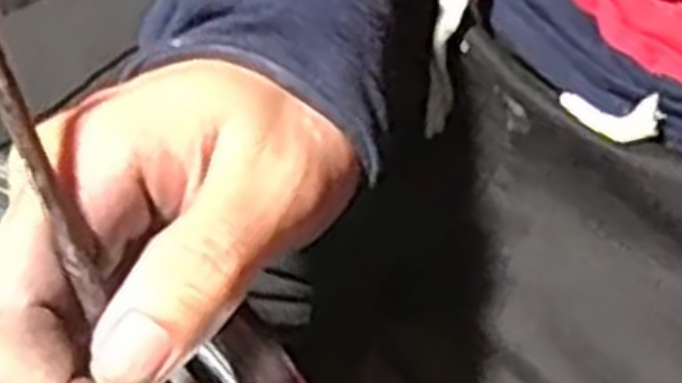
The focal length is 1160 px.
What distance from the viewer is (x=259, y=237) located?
26.1 cm

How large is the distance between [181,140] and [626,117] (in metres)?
0.154

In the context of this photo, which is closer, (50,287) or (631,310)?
(50,287)

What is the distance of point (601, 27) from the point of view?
37.7 cm

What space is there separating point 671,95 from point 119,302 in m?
0.193

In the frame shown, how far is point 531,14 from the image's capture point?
0.392m

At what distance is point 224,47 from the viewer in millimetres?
300

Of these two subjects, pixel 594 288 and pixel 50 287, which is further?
pixel 594 288

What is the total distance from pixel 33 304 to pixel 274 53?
9.4 centimetres

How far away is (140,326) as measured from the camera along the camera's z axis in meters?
0.253

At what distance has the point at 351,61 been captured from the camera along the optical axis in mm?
310

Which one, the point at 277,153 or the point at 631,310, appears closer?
the point at 277,153

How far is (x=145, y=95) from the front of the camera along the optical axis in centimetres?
27.8

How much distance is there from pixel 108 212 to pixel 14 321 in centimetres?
3.3

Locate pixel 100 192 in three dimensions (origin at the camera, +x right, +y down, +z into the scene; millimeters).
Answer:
(-54, 0, 262)

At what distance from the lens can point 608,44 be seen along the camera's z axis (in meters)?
0.374

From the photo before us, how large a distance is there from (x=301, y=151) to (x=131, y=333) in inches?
2.34

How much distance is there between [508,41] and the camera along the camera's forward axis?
0.399 m

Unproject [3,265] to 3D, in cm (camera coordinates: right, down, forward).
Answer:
(-7.3, 1.6, 25.4)

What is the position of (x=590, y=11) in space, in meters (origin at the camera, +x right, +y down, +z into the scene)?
(0.082, -0.059, 0.381)
